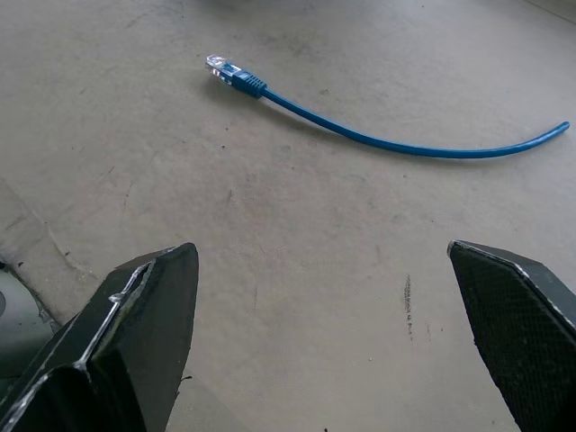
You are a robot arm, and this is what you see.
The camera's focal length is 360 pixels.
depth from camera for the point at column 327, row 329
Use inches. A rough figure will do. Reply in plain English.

The distance between the lens and the point at column 327, row 329 is 5 in.

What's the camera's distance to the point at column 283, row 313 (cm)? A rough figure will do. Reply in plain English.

The range from the camera to the point at column 283, row 313 is 14 cm.

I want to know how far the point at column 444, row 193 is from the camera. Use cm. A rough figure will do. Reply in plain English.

Relative to the camera, the point at column 444, row 193 sits at a depth of 18 cm.

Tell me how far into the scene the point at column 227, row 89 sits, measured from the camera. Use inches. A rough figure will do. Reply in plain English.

From the lens, the point at column 227, row 89 is about 8 in away.

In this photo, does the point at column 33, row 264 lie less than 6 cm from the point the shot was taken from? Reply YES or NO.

NO

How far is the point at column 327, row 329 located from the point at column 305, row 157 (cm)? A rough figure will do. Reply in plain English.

Straight-line distance, the point at column 327, row 329 to the point at column 305, row 157: 9 cm.

